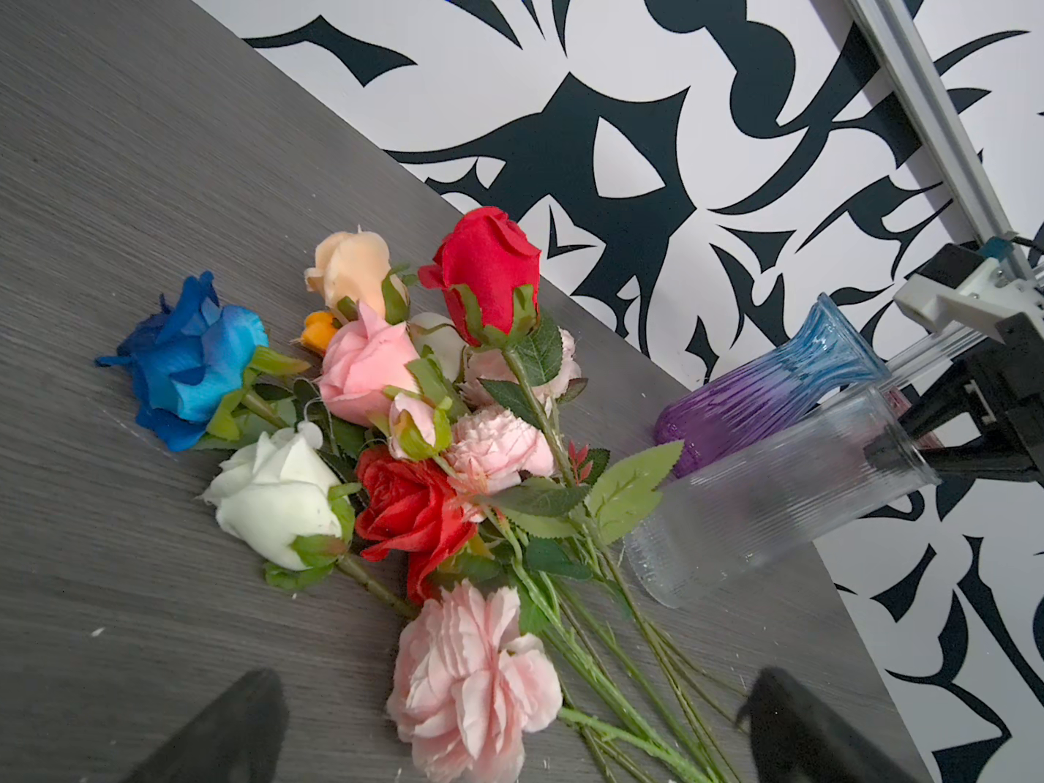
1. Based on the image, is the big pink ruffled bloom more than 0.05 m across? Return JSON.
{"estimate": true}
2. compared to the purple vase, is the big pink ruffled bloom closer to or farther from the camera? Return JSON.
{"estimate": "closer"}
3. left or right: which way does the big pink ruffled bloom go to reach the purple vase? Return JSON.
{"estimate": "right"}
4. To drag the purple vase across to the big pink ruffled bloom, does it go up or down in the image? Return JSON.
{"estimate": "down"}
